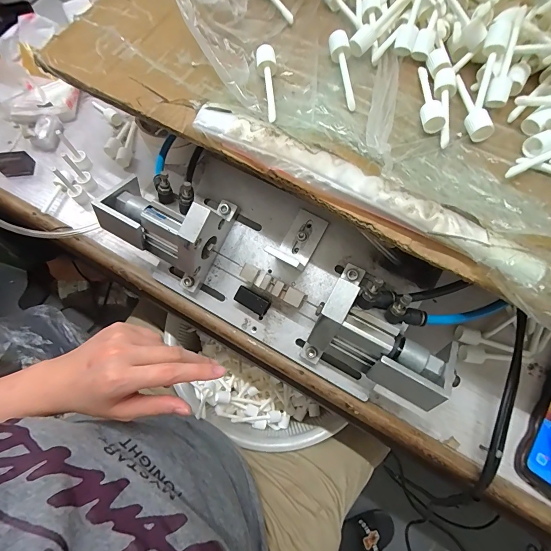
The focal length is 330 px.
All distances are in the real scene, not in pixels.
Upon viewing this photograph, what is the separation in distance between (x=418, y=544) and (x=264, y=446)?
0.76 m

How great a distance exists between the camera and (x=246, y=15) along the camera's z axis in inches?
13.72

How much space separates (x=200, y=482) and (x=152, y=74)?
40.3 centimetres

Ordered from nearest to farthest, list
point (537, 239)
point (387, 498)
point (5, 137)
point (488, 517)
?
point (537, 239) < point (5, 137) < point (488, 517) < point (387, 498)

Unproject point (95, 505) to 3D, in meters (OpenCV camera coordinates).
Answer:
(-0.115, 0.147, 0.209)

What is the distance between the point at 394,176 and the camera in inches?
10.93

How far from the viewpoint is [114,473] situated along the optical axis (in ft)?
0.78

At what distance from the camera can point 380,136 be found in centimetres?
27.6

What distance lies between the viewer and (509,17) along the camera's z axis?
11.57 inches

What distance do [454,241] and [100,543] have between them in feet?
0.99

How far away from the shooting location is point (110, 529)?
0.20 m

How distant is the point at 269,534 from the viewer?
0.41 m

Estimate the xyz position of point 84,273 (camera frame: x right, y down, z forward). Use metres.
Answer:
(-0.619, -0.005, 1.062)

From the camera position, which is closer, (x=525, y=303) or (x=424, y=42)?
(x=525, y=303)

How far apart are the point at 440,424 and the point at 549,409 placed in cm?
11.3

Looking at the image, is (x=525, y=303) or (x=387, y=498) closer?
(x=525, y=303)

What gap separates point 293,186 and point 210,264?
148 millimetres

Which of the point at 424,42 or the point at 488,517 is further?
the point at 488,517

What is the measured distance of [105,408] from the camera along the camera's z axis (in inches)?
10.60

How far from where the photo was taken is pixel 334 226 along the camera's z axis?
0.35 metres

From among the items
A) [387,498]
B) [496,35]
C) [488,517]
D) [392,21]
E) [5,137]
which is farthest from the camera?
[387,498]

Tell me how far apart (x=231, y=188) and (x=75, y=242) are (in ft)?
0.71

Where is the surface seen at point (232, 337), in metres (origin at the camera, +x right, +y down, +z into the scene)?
(-0.049, 0.071, 0.376)
